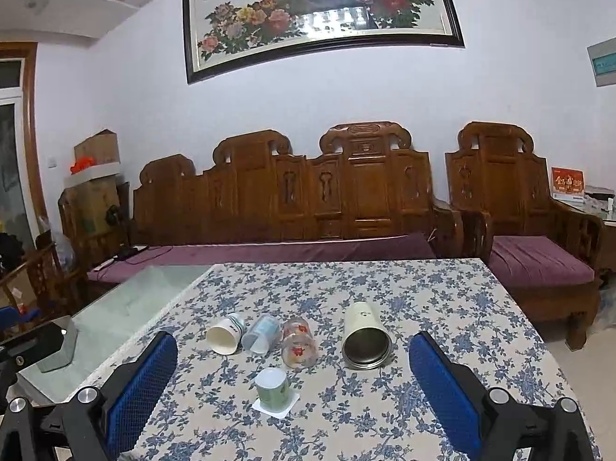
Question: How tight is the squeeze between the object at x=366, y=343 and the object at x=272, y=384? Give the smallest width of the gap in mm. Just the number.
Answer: 118

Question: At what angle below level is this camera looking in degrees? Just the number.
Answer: 15

